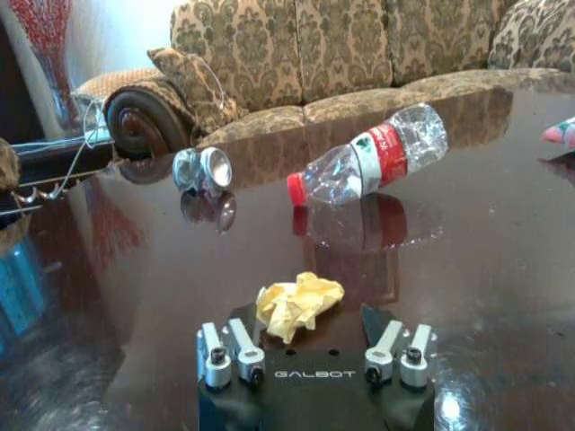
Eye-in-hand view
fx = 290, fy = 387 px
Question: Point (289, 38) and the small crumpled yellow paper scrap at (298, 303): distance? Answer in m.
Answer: 1.68

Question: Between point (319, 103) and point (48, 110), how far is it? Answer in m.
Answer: 1.98

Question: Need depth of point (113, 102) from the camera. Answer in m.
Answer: 1.20

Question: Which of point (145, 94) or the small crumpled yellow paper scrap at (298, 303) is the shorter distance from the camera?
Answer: small crumpled yellow paper scrap at (298, 303)

